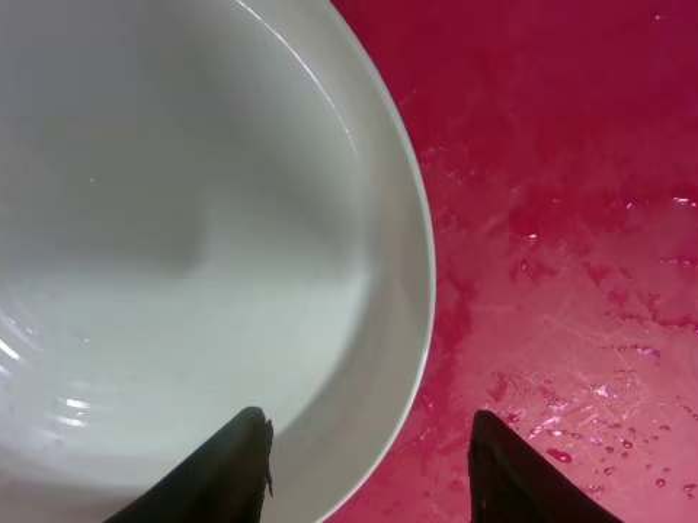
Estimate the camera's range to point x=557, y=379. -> 14.0 centimeters
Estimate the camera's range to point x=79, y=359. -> 14.4 centimeters
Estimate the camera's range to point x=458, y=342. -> 13.7 centimeters
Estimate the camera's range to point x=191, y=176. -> 12.7 centimeters
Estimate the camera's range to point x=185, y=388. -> 14.5 centimeters
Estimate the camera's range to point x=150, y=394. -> 14.7 centimeters
